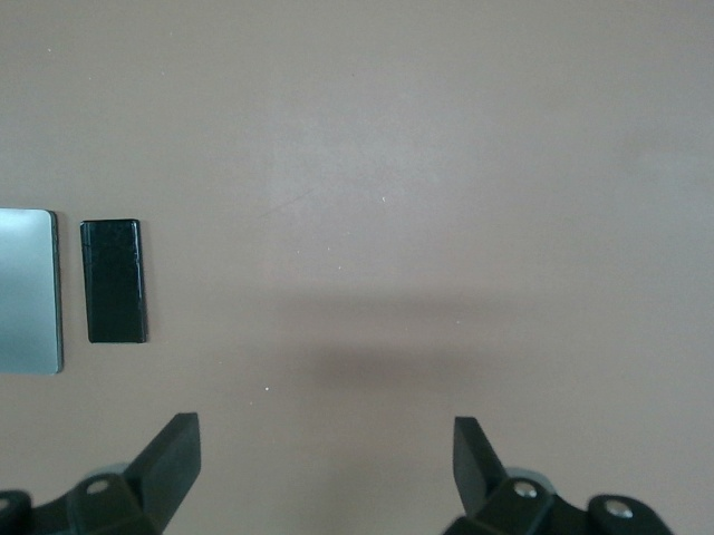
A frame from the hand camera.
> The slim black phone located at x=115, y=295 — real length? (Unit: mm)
I make the slim black phone located at x=115, y=295 about 155 mm.
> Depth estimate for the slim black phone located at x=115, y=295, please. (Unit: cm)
Close to 54.7 cm.
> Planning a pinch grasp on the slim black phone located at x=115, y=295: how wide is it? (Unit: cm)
Around 7.6 cm across.
